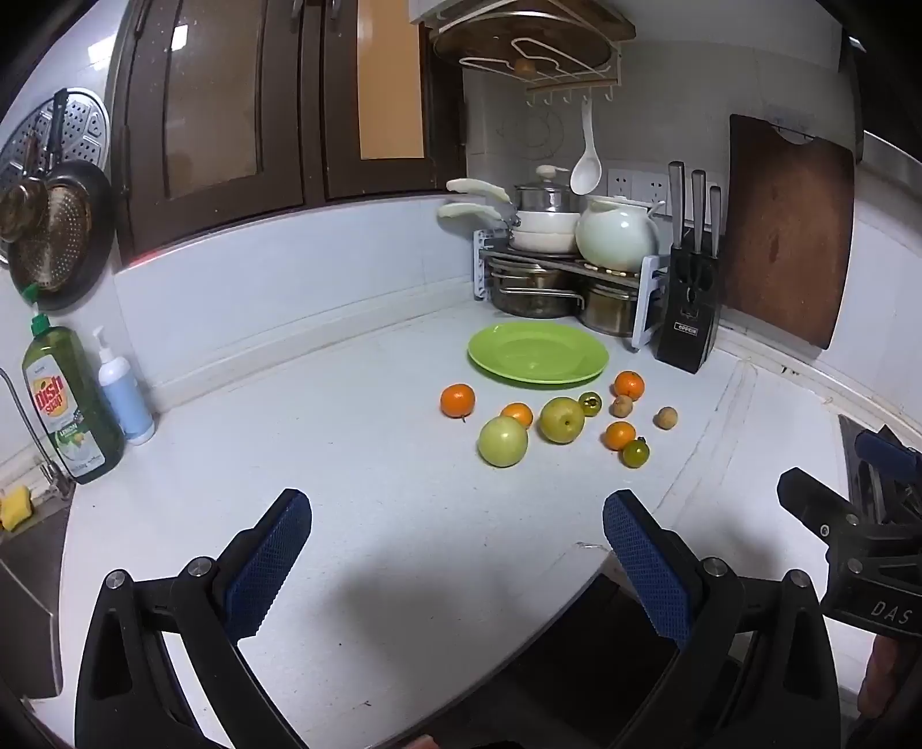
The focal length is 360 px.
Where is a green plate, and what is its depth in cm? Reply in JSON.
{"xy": [536, 352], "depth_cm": 56.0}
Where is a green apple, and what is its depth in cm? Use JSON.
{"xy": [562, 419], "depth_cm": 35.3}
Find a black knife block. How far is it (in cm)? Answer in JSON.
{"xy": [692, 290], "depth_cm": 44.8}
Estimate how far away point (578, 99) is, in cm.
51.3
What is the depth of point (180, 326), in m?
0.440
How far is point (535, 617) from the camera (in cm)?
21.1
